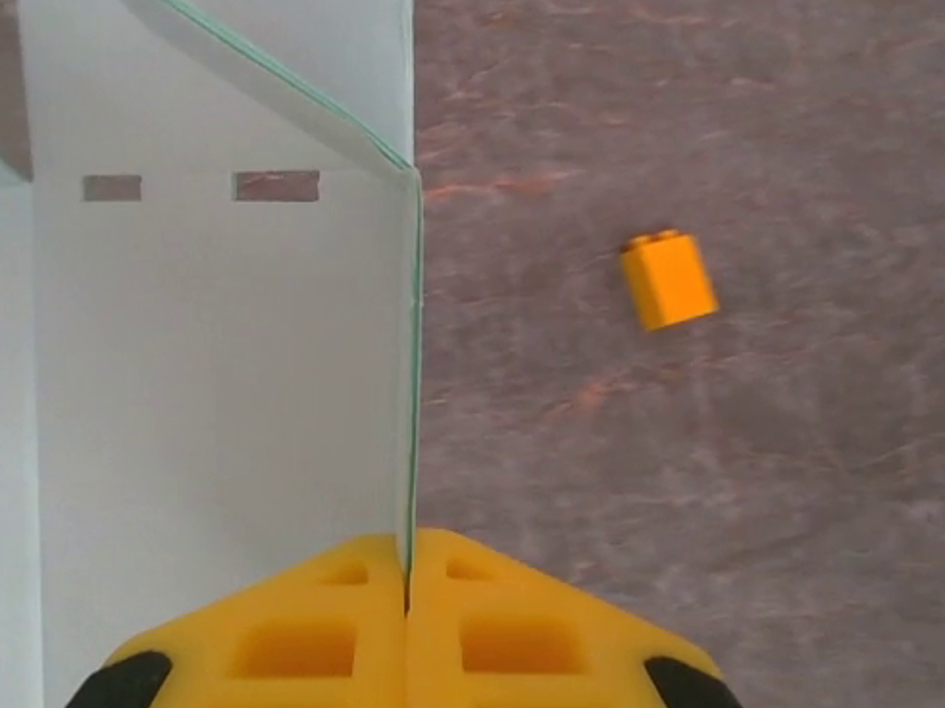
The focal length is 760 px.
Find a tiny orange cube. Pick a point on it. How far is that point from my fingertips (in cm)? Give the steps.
Where the fingertips would meet: pixel (404, 572), depth ≈ 9.4 cm
Tiny orange cube: pixel (670, 289), depth ≈ 34.7 cm
Ahead = object depth − fingertip depth = 34.7 − 9.4 = 25.3 cm
Right of the fingertips ≈ 12.5 cm
Down from the fingertips ≈ -3.6 cm
Straight-line distance = √(ahead² + right² + down²) = √(25.3² + 12.5² + (-3.6)²) = 28.4 cm
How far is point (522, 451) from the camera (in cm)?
31.8
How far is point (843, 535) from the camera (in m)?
0.366
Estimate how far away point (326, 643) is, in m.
0.071
